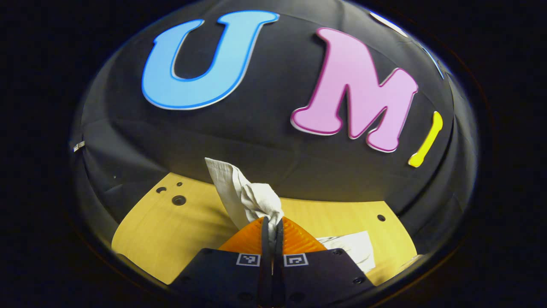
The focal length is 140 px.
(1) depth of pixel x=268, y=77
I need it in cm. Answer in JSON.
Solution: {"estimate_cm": 21.7}
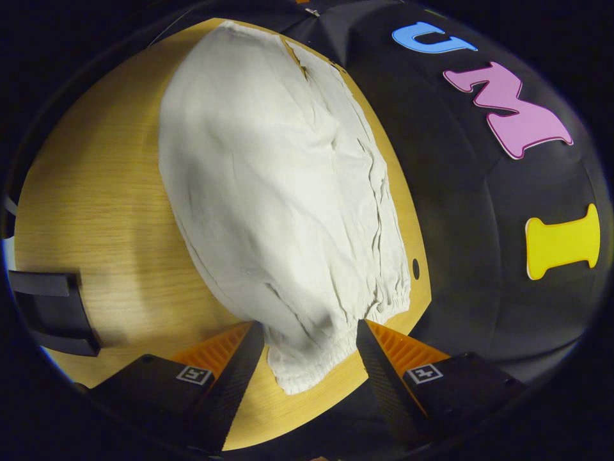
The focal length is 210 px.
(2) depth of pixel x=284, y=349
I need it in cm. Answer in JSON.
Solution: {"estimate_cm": 14.2}
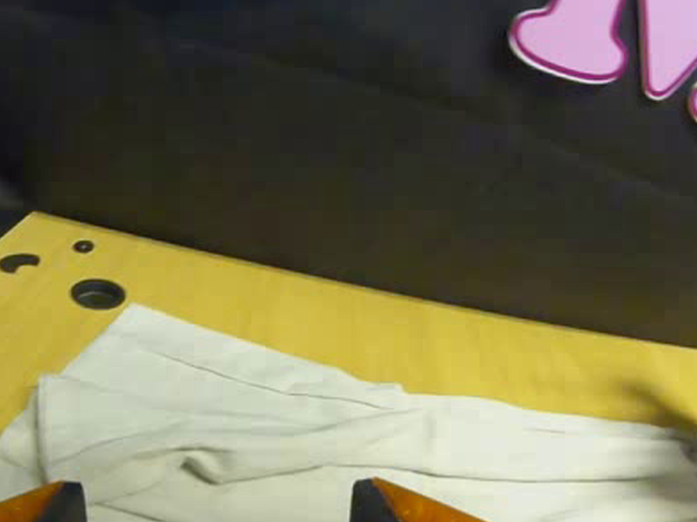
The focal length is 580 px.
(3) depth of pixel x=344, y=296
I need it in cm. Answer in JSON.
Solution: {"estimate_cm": 61.7}
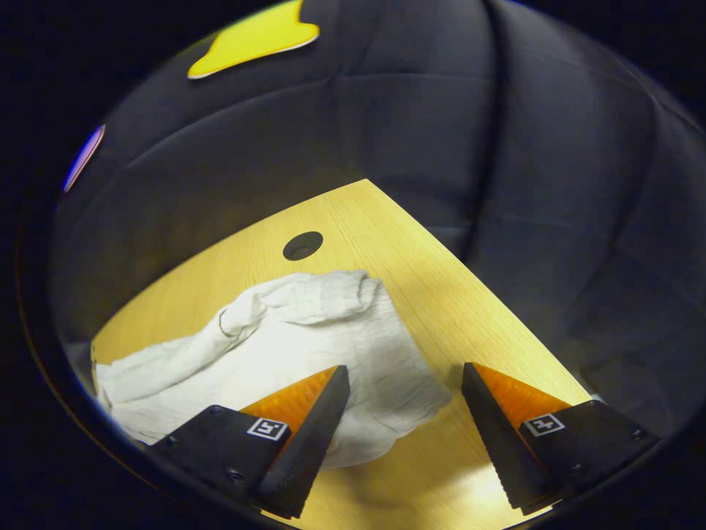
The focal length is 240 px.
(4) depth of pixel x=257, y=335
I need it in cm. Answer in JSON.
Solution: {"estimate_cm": 18.8}
